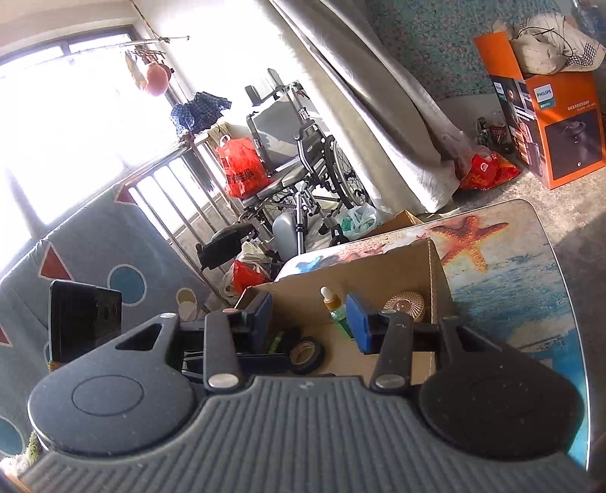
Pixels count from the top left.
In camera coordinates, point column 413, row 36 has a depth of 1.36 m.
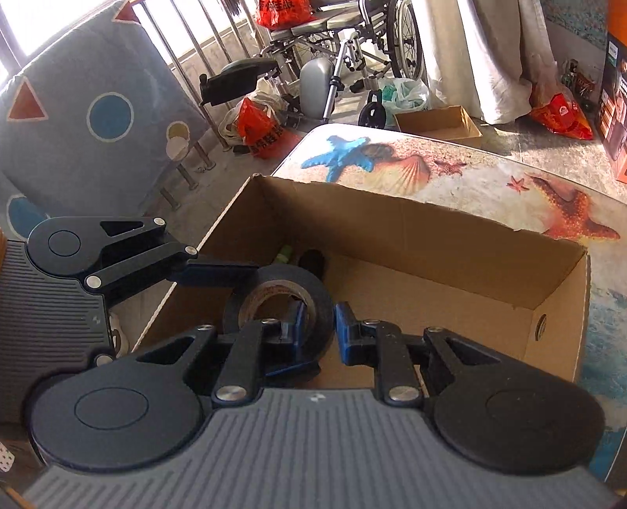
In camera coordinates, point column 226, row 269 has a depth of 0.17 m.
